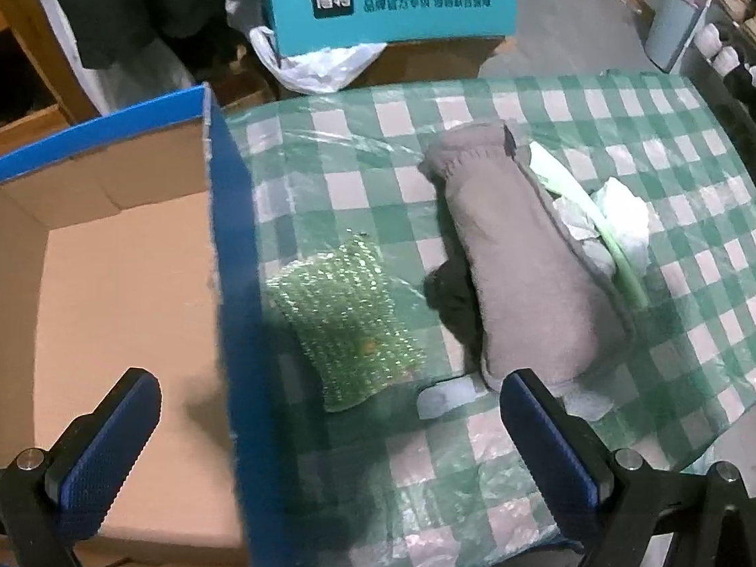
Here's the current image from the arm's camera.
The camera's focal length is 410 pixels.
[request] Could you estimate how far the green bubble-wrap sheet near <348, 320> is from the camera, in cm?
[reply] 27.3 cm
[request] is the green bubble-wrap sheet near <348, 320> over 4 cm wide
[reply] Yes
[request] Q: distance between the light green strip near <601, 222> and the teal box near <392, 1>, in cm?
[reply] 36.1 cm
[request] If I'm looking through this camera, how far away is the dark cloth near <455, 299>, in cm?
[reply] 26.8 cm
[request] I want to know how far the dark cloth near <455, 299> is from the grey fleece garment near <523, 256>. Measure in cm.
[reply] 5.4 cm
